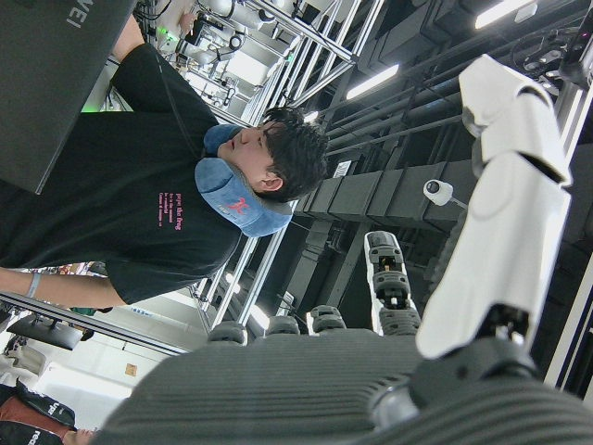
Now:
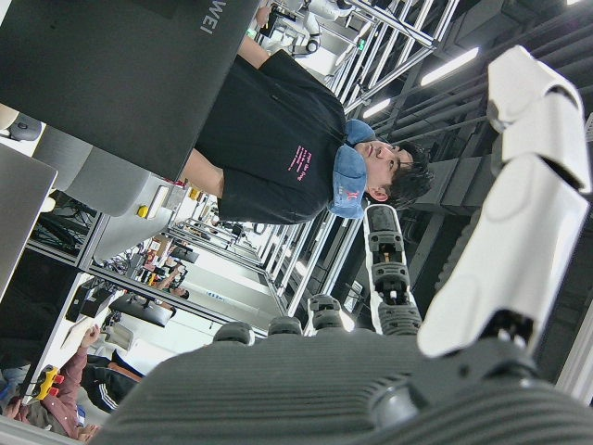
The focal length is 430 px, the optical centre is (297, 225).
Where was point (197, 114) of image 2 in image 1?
[63, 116]
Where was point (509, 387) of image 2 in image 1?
on the gripper
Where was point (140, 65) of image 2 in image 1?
out of view
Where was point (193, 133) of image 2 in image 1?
[57, 139]
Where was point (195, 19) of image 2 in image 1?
[61, 11]
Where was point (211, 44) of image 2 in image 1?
[80, 37]
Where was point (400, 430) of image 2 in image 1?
on the gripper
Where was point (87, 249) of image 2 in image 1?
out of view
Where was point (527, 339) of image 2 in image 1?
on the gripper
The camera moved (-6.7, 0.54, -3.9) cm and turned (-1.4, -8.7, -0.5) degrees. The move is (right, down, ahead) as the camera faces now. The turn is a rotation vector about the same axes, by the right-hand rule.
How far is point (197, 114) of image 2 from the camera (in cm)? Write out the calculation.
Match in image 1: (63, 116)
Lens distortion: small
Corrected for the turn = (63, 116) rotated by (1.4, 8.7, 0.5) degrees = (141, 111)
Shift in x = 141 - 197 = -56 px
Pixels from centre = 141 - 297 = -156 px
Depth = (focal length * move right - pixels from centre * move ahead) / shift = (430 * (-6.7) - (-156) * (-3.9)) / (-56) = (-2881 - 608.4) / (-56) = -3489.4 / (-56) = 62.3 cm
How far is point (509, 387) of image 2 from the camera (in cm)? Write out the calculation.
Match in image 1: it moves with the camera, so can't triangulate
Depth ~ 6.3 cm
